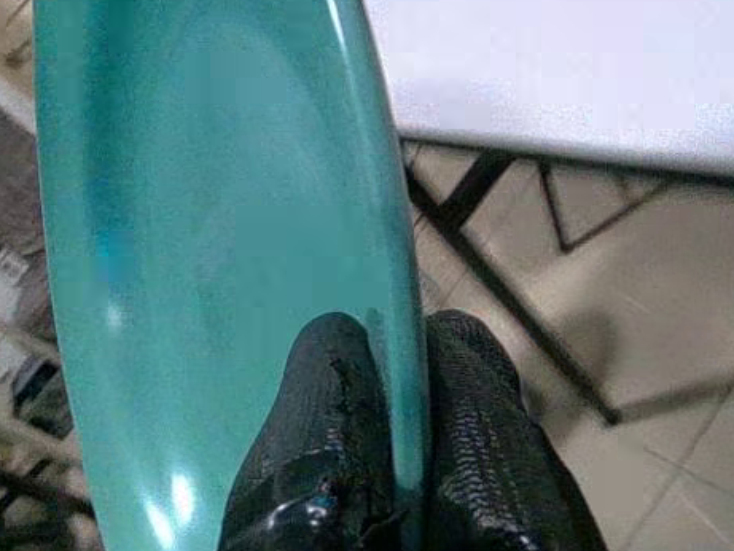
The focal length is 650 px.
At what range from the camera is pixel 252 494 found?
2.51 inches

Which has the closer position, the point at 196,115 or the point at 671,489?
the point at 196,115

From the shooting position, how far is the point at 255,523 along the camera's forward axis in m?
0.06

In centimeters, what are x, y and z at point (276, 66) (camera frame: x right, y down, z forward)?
(-1.6, -3.7, 11.2)

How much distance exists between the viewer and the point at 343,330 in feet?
0.28

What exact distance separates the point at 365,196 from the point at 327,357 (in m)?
0.02

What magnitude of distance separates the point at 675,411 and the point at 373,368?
0.95 meters

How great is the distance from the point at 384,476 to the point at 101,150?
15.5cm

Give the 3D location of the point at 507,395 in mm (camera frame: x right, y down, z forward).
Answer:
(15, 13, 72)

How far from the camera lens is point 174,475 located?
18.7 cm

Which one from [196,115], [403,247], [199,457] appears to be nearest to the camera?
[403,247]

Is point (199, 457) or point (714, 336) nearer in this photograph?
point (199, 457)

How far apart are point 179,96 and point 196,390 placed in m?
0.08

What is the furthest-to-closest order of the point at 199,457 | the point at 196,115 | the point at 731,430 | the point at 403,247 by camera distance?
1. the point at 731,430
2. the point at 199,457
3. the point at 196,115
4. the point at 403,247

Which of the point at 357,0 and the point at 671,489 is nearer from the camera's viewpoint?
the point at 357,0

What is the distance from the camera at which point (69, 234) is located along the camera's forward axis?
0.20 metres

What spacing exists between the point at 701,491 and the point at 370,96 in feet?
3.08

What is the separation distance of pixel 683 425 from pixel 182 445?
866mm

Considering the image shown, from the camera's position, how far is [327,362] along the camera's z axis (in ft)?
0.25

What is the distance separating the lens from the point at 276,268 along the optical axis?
13.0 cm

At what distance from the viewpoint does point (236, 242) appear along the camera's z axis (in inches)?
5.65

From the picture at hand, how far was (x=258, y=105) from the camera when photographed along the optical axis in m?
0.12

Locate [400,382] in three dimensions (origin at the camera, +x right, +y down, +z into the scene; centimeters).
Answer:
(0.3, 1.1, 6.5)
